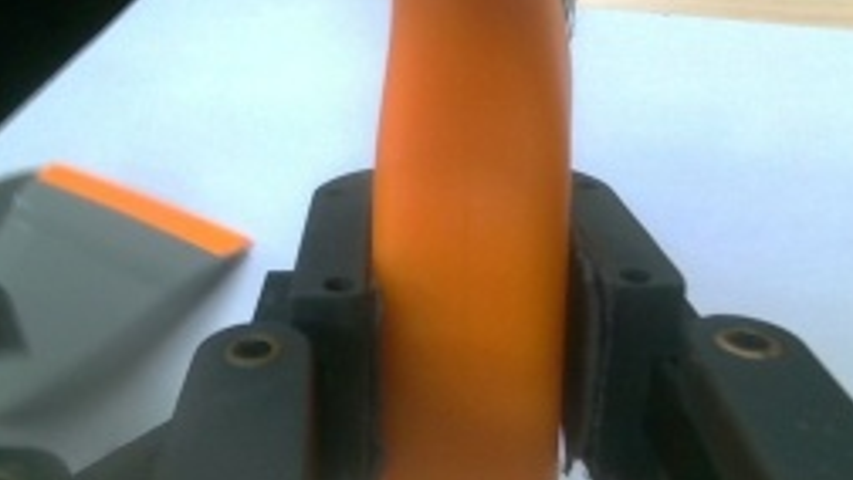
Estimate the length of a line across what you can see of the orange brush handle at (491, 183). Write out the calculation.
True span: about 2.1 cm
Opposite edges: (377, 187), (566, 182)
Span in pixels = sqrt((566 - 377)^2 + (187 - 182)^2) = 189 px
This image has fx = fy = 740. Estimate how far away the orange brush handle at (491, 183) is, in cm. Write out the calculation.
Distance from the camera = focal length * true span / span in pixels = 740 * 2.1 / 189 = 8.2 cm
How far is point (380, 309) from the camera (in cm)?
8.1
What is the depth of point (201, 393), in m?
0.063
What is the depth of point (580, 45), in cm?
35.6
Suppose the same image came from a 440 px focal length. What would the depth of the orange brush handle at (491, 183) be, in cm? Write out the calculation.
Distance from the camera = focal length * true span / span in pixels = 440 * 2.1 / 189 = 4.9 cm
